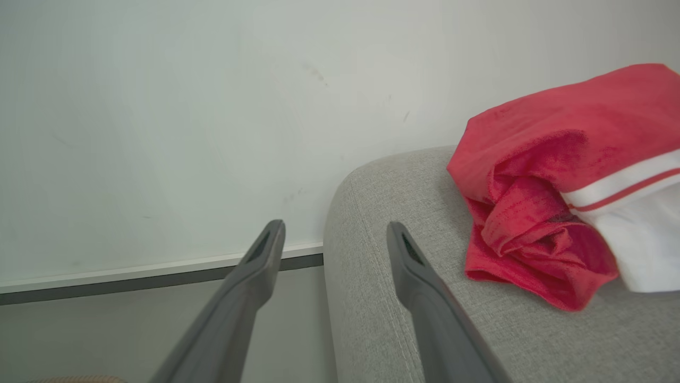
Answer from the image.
Is the spot at pixel (345, 232) or the spot at pixel (328, 65) the nearer one? Return JSON.
=> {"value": "spot at pixel (345, 232)"}
What's the distance to the spot at pixel (561, 17) from the camera position (m)? Return JSON.
=> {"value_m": 0.396}
Find the depth of the spot at pixel (167, 311). Answer in m. Return JSON.
=> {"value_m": 0.548}
